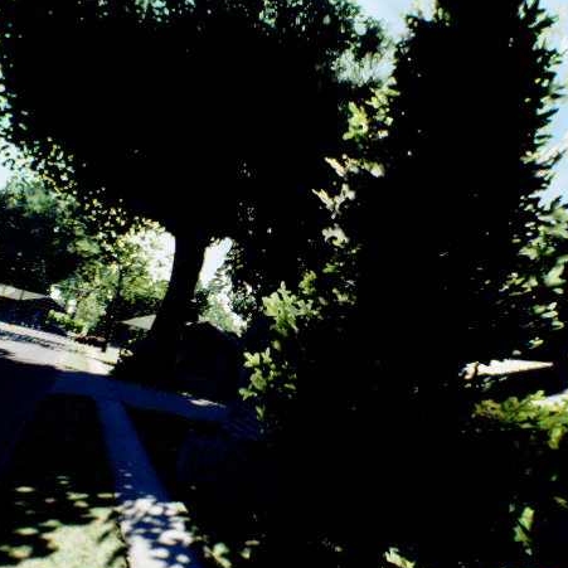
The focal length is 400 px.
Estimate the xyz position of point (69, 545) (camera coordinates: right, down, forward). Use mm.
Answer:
(-2921, 3593, 5300)

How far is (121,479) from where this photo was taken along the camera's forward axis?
27.5 feet

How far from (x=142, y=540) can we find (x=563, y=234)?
8.53 meters

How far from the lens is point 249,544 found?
7.15 m

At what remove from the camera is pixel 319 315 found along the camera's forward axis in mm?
8312

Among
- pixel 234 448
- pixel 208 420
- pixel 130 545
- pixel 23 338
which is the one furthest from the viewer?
pixel 23 338

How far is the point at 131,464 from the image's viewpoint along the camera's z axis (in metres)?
9.60

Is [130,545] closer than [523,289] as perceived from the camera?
Yes

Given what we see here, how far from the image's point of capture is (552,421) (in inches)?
270

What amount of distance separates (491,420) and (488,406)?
248mm

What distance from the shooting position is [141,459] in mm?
10234

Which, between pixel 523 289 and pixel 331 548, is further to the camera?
pixel 331 548

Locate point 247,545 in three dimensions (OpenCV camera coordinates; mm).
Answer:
(-658, 4755, 7069)

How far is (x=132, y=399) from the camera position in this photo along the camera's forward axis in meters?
20.6

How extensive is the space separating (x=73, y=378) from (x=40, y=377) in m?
2.49

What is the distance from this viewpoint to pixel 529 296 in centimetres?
651

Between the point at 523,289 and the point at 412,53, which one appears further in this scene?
the point at 412,53

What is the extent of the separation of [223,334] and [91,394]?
75.6 feet

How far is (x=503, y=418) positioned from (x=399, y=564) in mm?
3814

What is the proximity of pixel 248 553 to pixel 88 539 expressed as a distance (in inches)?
106

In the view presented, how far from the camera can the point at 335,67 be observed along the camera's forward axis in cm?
3868

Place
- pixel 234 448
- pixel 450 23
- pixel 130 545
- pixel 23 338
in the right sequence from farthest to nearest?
1. pixel 23 338
2. pixel 234 448
3. pixel 450 23
4. pixel 130 545

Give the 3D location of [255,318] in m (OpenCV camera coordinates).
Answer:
(-4.09, 5.02, 56.59)
